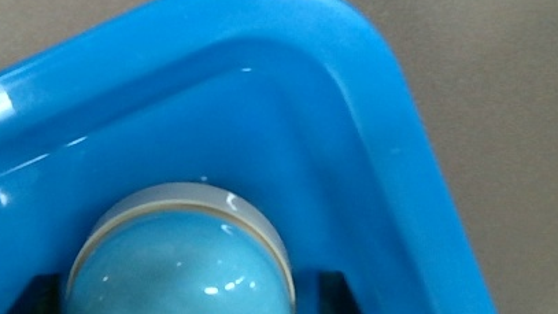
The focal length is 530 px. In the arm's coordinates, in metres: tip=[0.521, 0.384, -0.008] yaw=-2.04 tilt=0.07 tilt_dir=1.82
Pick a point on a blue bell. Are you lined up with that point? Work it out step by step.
Blue bell: pixel (180, 300)
Going straight down, the gripper lands at: (189, 289)
Gap right in the picture ≈ 0.004 m
Gap up in the picture ≈ 0.023 m (measured in the arm's xy plane; from this camera angle, the point appears below the landing spot)
Picture right, in the arm's axes = (cos(yaw), sin(yaw)) = (cos(-2.04), sin(-2.04)) = (-0.452, -0.892)
Picture up, in the arm's axes = (-sin(yaw), cos(yaw)) = (0.892, -0.452)
Move = gap right × picture right + gap up × picture up = 0.004 × (-0.452, -0.892) + 0.023 × (0.892, -0.452) = (0.019, -0.014) m
New position = tip + move = (0.521, 0.384) + (0.019, -0.014) = (0.540, 0.370) m
Distance to move = √(0.019² + (-0.014)²) = 0.024 m
Lined up (within 0.02 m)? 0.024 ≥ 0.02, so no
